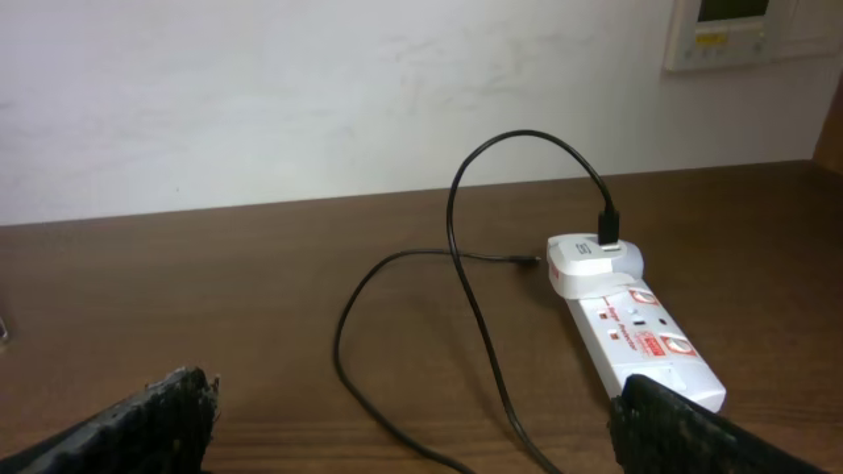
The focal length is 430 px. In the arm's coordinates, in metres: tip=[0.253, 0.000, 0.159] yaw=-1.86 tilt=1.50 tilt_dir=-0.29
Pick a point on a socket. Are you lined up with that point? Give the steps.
Socket: at (643, 339)
Spot straight below the gripper: below the image
Gap right in the image ≈ 0.145 m
Gap up in the image ≈ 0.161 m
Image right, in the arm's axes = (cos(yaw), sin(yaw)) = (cos(-1.86), sin(-1.86)) = (-0.285, -0.958)
Image up, in the arm's axes = (-sin(yaw), cos(yaw)) = (0.958, -0.285)
Move = gap right × image right + gap up × image up = 0.145 × (-0.285, -0.958) + 0.161 × (0.958, -0.285) = (0.113, -0.185) m
New position = tip + move = (0.253, 0.000) + (0.113, -0.185) = (0.366, -0.185) m
Distance to move = √(0.113² + (-0.185)²) = 0.217 m
Lined up (within 0.02 m)? 0.217 ≥ 0.02, so no
